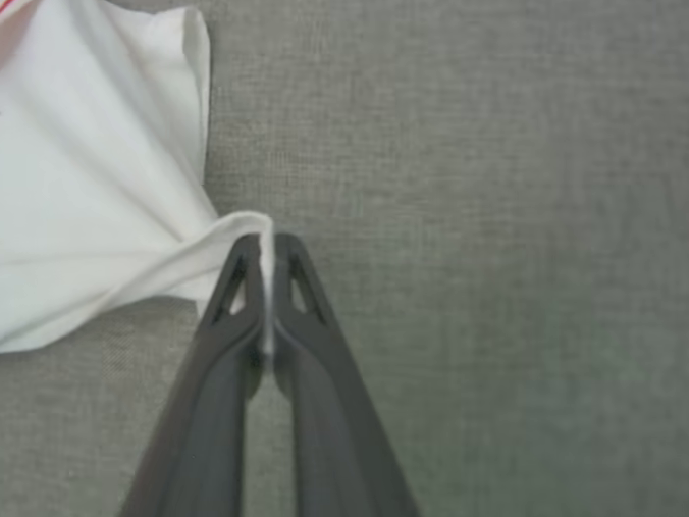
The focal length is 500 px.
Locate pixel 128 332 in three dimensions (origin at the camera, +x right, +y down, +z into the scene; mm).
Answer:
(-62, 22, 137)

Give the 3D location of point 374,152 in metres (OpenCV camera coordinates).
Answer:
(0.008, -0.030, 0.143)

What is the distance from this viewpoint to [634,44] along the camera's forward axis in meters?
0.15

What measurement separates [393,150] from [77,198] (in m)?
0.09

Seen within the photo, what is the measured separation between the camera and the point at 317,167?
5.58 inches

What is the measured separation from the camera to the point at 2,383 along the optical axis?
0.445ft

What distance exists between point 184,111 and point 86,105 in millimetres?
29

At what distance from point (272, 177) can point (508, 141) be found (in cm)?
6.6

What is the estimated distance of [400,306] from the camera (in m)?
0.14

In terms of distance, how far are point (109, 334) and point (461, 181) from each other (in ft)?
0.36

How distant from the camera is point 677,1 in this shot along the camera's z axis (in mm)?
151

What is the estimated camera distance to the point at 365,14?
14.7 centimetres

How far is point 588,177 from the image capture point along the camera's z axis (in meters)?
0.14

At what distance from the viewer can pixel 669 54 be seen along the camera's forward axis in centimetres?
14.9

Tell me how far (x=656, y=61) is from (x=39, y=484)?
21.2cm

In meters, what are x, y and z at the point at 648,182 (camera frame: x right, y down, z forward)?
(0.081, -0.021, 0.144)

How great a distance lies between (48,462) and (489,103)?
16.2cm

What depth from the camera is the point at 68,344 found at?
0.447 ft
